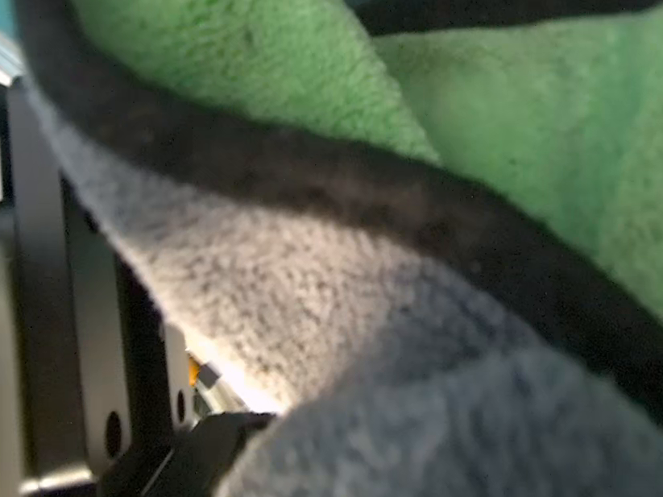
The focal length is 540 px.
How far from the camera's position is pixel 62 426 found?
0.295 ft

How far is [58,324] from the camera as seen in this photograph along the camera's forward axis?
92mm

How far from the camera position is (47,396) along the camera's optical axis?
90mm

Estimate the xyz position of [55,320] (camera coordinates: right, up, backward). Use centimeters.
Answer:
(-4.5, -1.0, -9.2)

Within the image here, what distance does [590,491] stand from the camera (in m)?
0.068

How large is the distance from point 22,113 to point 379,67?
2.52 inches

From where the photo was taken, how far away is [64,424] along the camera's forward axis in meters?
0.090

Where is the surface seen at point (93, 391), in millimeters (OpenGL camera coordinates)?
(-39, -21, -95)

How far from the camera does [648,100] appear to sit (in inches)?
2.48

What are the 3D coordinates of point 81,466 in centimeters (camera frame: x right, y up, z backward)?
(-3.8, -3.0, -9.0)

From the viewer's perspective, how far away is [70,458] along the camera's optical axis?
0.090 m

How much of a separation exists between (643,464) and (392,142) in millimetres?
47

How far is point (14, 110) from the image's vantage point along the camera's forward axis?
9.2cm

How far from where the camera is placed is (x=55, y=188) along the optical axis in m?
0.095
